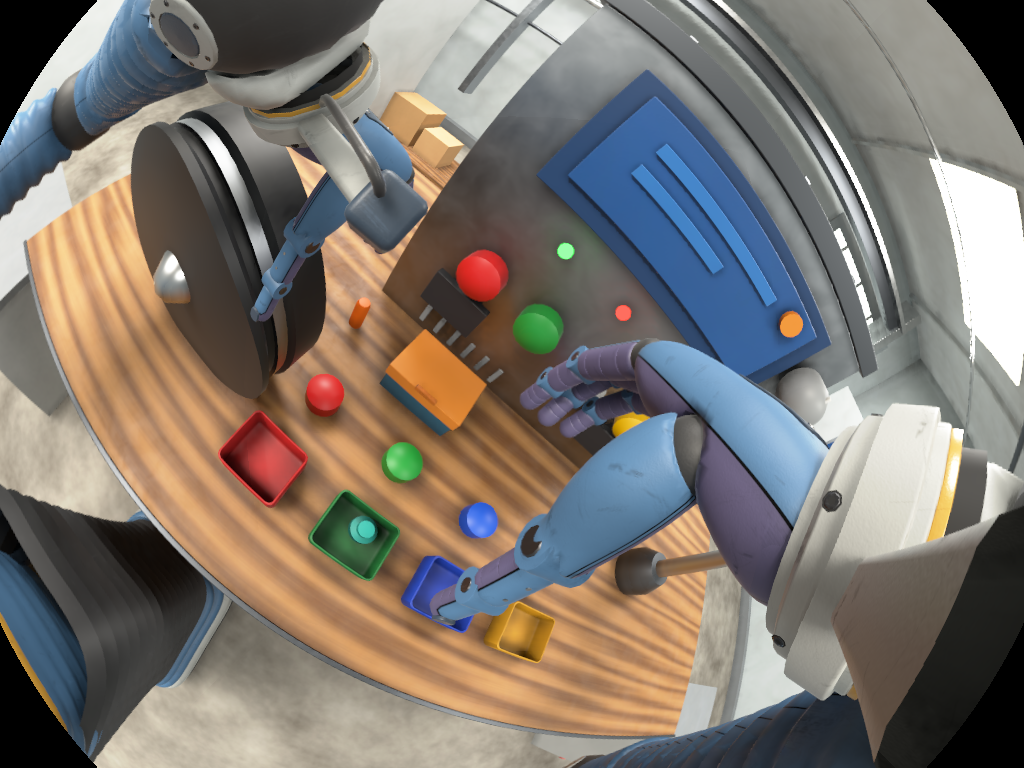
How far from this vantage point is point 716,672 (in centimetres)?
201.6

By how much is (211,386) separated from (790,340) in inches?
32.70

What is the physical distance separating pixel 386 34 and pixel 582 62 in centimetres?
231.0

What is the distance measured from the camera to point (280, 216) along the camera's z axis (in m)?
0.214

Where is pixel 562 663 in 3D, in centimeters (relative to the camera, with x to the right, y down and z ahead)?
(9.8, 54.3, 50.1)

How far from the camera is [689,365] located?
94 mm

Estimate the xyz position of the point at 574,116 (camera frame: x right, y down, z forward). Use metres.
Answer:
(0.077, -0.329, 0.324)

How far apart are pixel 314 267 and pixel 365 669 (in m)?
0.510

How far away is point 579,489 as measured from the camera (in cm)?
9.0

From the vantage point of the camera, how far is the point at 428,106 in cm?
209.5

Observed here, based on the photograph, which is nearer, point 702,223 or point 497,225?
point 702,223

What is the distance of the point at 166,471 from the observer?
274 mm

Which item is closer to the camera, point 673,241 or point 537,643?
point 673,241

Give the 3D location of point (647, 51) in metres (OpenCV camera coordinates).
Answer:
(0.156, -0.382, 0.234)

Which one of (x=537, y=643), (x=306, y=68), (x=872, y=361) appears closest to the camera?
(x=306, y=68)

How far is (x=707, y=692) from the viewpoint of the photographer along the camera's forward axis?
3.225ft

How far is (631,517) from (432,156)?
2.920 metres

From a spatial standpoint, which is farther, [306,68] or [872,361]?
[872,361]

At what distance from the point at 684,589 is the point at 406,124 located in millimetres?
3314

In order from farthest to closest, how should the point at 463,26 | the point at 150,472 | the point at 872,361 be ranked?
the point at 463,26 > the point at 872,361 > the point at 150,472

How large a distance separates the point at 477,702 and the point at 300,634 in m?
0.303

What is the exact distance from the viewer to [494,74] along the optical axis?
259.0 cm

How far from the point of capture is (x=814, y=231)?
0.910ft
